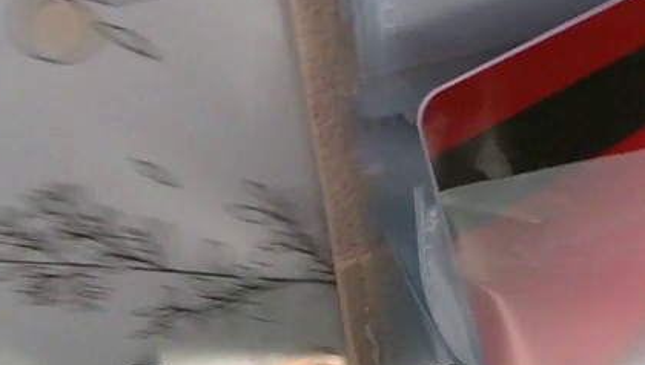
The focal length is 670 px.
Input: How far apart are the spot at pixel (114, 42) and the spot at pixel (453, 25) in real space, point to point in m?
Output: 0.044 meters
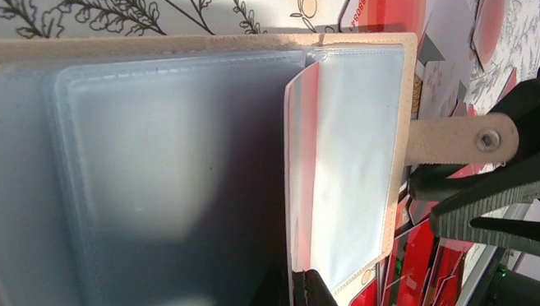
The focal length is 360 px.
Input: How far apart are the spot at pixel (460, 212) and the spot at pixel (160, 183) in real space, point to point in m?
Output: 0.120 meters
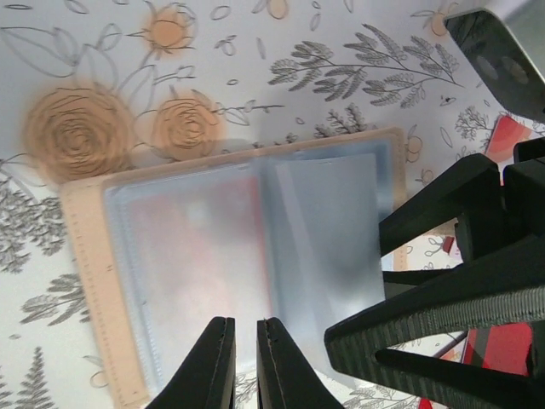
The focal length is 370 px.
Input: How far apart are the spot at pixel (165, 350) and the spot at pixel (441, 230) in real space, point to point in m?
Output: 0.162 meters
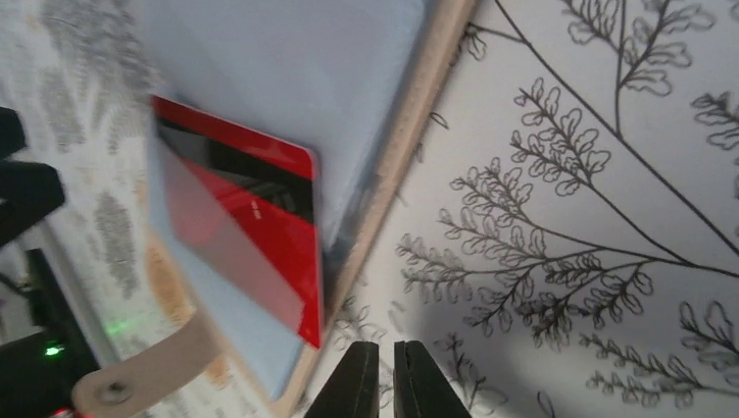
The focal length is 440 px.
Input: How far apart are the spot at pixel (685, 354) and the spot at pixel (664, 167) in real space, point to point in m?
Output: 0.028 meters
